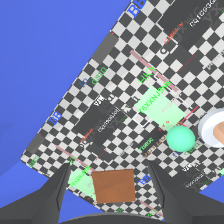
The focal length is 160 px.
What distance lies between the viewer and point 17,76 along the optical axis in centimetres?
34.5

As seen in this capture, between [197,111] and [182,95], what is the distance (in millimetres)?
53

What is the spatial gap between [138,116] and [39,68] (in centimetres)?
24.0

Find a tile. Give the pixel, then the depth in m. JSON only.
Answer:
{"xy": [113, 185], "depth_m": 0.444}

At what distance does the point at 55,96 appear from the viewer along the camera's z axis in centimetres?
36.2

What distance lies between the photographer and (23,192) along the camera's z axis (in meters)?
0.461

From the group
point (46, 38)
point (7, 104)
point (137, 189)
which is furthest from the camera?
point (137, 189)

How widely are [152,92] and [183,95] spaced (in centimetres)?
6.6

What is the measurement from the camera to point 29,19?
12.11 inches

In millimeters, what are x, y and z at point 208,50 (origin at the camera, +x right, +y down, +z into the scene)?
(187, -120, 330)

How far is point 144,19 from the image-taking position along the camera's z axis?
30.9 centimetres

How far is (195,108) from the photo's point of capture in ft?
1.221

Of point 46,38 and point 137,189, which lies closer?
point 46,38

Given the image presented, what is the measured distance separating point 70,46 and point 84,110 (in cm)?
13.7

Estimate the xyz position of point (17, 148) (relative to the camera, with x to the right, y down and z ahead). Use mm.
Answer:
(-243, 94, 409)

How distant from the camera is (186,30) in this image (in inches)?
12.49

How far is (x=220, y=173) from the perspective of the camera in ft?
1.425

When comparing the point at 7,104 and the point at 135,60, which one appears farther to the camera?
the point at 7,104

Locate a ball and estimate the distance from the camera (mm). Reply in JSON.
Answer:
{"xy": [180, 139], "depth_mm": 340}
